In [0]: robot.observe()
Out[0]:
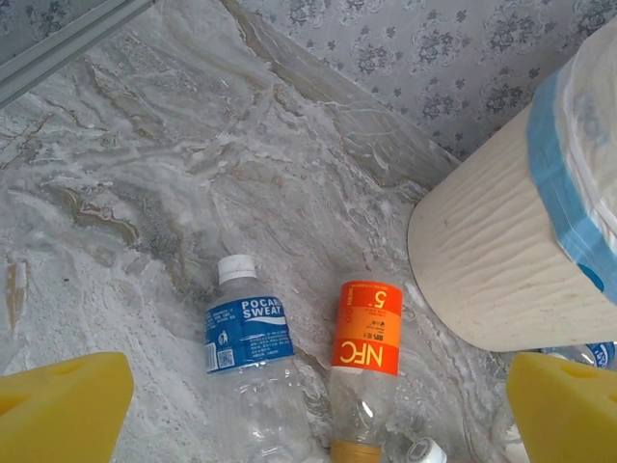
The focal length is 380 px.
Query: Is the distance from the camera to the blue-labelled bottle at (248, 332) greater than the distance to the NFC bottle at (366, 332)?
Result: no
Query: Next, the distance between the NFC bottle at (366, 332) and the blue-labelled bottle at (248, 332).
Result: 10.3 centimetres
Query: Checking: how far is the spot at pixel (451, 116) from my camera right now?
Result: 55.0 centimetres
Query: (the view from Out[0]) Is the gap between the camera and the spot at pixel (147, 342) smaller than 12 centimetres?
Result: no
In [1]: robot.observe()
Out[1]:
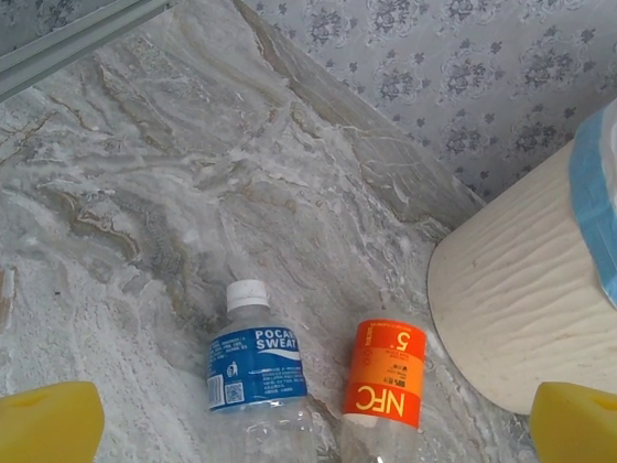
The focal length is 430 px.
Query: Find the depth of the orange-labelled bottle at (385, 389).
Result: 31.7 centimetres
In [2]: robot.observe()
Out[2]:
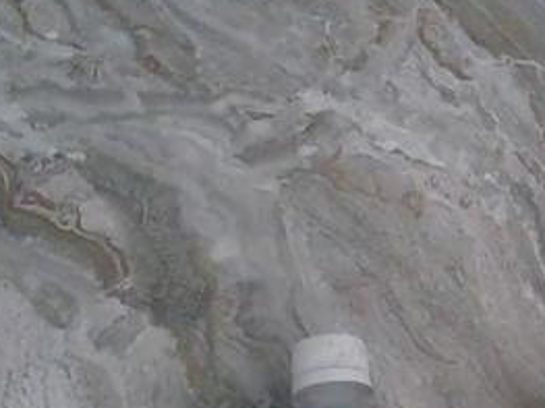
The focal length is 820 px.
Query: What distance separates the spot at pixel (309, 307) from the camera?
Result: 36.8 centimetres
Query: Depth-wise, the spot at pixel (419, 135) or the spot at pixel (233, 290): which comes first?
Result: the spot at pixel (233, 290)
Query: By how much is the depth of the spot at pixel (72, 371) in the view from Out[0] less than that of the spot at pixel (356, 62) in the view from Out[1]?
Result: 48.7 centimetres
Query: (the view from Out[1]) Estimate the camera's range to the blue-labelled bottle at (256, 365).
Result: 27.6 centimetres
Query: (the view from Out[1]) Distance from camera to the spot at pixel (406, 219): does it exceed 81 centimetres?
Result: no
